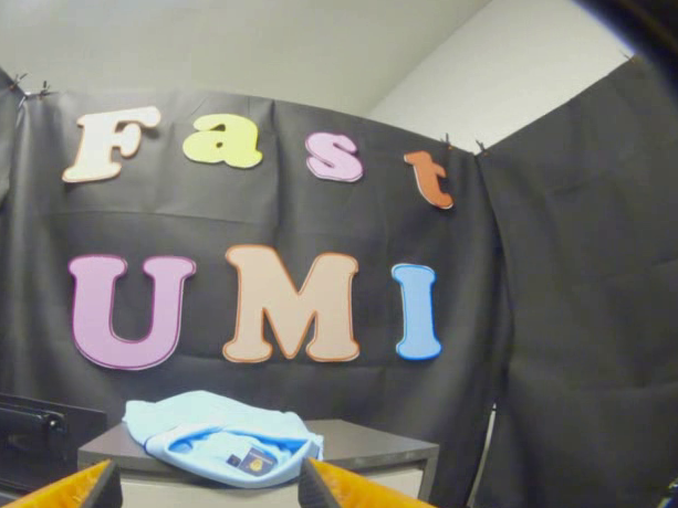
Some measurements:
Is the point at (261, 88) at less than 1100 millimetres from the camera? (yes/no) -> no
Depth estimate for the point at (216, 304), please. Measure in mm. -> about 732 millimetres
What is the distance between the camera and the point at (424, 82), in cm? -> about 177.8 centimetres
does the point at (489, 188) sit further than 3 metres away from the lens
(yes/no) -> no
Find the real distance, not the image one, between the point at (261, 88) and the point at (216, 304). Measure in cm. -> about 177.7 centimetres
